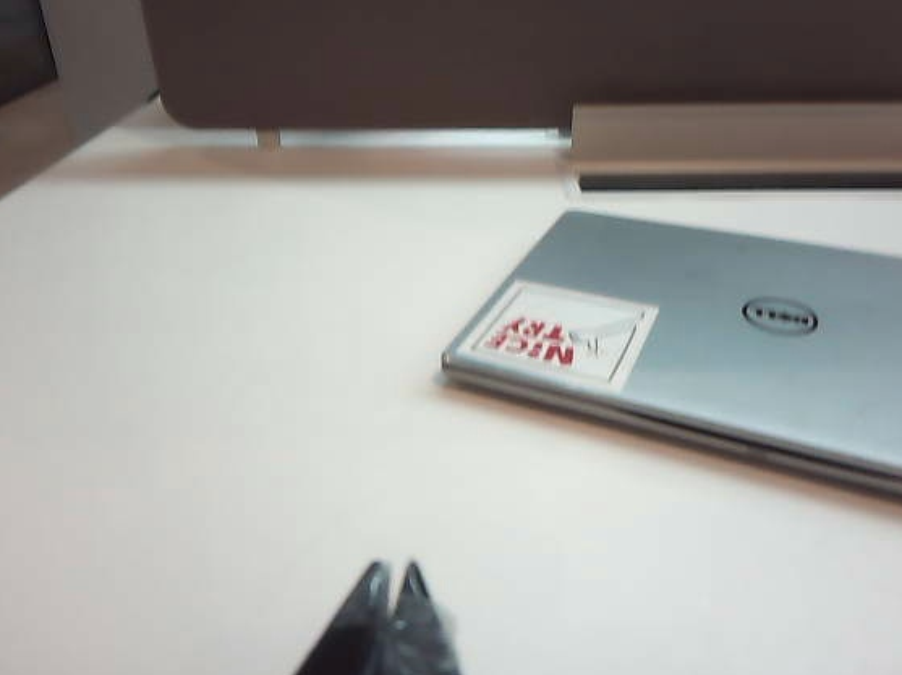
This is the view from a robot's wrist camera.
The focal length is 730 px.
Input: Fingertips: closer than 670 mm to the white-and-red sticker at pixel x=557, y=337?
Output: yes
Input: does the gripper need to shift left to line up with the laptop at pixel x=744, y=352
Output: no
